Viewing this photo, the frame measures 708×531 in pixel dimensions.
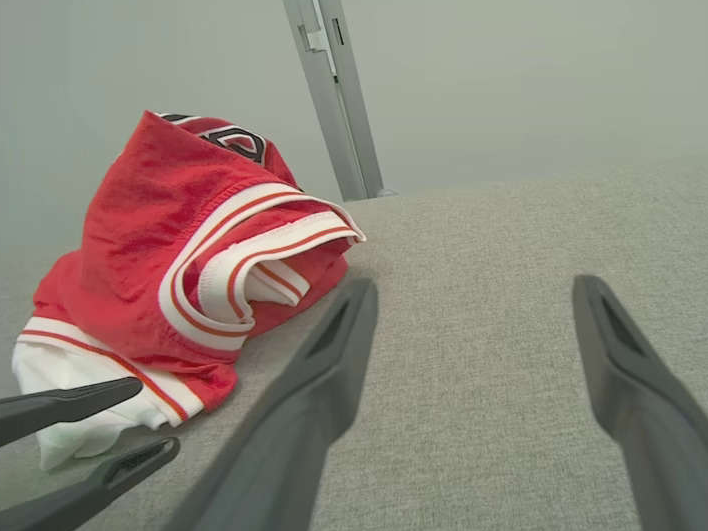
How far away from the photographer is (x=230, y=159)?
32.0cm

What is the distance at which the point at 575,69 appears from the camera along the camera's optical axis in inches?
26.08

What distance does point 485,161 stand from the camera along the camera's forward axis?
76.3 cm

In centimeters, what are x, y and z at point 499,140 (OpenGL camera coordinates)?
(22.6, 19.5, -74.0)

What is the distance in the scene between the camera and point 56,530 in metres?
0.201

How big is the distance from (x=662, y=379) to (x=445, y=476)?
0.527 ft

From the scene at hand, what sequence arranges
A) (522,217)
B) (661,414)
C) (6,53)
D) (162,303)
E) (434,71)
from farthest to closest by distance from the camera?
(6,53)
(434,71)
(522,217)
(162,303)
(661,414)

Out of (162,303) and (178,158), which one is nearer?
(162,303)

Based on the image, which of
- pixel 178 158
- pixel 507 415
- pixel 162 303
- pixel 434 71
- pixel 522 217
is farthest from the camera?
pixel 434 71

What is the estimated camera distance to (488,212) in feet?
1.320

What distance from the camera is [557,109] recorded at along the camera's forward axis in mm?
697

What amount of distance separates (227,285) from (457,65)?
0.562 metres

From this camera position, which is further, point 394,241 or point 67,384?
point 394,241

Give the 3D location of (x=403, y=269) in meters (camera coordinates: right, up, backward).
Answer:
(0.036, -0.003, -0.350)

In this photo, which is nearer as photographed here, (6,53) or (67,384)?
(67,384)

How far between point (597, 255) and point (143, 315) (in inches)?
10.80

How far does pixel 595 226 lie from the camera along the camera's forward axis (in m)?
0.344

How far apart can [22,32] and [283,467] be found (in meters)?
0.893

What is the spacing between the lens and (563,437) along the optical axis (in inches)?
8.29

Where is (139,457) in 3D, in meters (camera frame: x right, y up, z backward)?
(-0.087, -0.079, -0.226)

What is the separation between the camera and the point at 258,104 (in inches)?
30.04

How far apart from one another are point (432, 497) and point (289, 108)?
25.75 inches

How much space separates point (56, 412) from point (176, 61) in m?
0.624
